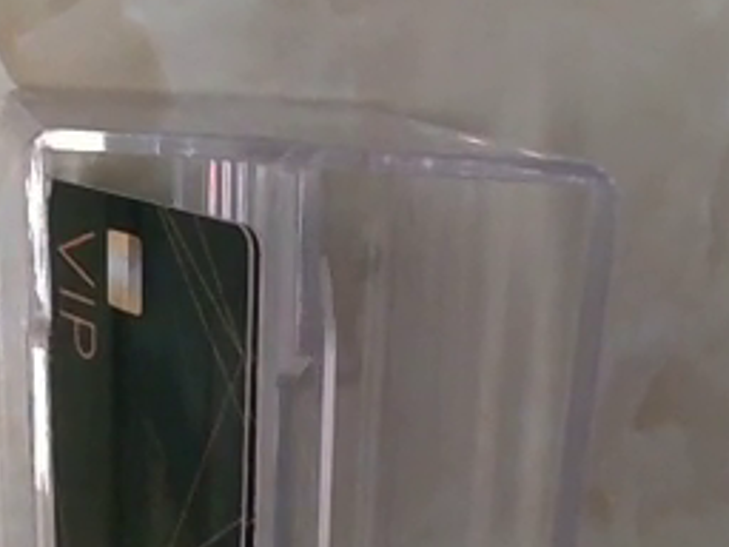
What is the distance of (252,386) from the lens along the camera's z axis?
0.137 m

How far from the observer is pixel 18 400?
18.7cm

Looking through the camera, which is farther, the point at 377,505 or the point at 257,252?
the point at 377,505

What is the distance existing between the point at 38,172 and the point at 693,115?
0.104 metres

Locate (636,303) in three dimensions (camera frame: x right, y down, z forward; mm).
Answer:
(44, 5, 187)

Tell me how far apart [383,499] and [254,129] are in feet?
0.217

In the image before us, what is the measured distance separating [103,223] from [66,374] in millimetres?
26

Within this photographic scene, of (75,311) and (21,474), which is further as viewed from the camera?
(21,474)

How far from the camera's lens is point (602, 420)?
190mm

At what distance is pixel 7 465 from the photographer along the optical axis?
0.189m

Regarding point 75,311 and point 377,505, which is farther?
point 377,505

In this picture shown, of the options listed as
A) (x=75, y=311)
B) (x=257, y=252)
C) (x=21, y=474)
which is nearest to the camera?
(x=257, y=252)

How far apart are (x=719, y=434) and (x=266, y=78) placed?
0.096 metres

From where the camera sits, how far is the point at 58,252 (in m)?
0.165

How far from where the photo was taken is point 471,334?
18.6 cm

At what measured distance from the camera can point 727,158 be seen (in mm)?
182

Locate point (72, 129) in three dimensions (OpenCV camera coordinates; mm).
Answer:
(-46, -22, 177)

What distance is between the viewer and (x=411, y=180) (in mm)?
180

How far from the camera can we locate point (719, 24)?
0.585 ft

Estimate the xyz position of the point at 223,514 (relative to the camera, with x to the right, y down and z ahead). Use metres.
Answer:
(-0.018, 0.031, 0.144)

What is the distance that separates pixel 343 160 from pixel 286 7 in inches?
0.99

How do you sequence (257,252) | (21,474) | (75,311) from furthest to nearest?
(21,474), (75,311), (257,252)

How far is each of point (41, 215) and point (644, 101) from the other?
9.8 cm
